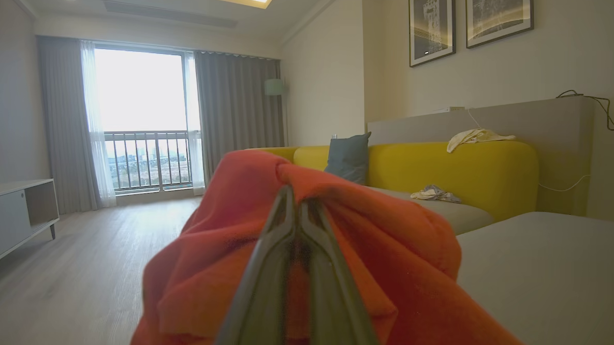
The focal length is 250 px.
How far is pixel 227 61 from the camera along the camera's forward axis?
330.0 centimetres

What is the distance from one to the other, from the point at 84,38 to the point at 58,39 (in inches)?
9.44

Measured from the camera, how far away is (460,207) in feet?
3.890

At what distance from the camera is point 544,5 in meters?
1.323

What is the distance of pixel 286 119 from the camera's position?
12.086 ft

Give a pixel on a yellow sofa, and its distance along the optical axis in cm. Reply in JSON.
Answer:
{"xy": [441, 170], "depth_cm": 142.2}

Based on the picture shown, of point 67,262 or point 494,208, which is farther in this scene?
point 67,262

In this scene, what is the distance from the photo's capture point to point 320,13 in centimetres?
273.5

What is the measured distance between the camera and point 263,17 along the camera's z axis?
2902mm

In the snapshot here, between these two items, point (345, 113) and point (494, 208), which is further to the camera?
point (345, 113)

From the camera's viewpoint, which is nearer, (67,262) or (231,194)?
(231,194)

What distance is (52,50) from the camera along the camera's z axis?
7.846 ft

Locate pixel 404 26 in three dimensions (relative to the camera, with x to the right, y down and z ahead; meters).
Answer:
(0.838, -1.268, 2.135)

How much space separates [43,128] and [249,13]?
8.123 feet

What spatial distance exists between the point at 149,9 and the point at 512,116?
11.117ft

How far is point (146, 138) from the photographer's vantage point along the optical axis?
10.020 feet

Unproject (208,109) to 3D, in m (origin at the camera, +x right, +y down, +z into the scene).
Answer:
(-1.283, -0.821, 3.253)

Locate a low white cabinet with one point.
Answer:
[11,218]

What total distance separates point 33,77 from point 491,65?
3.911 metres
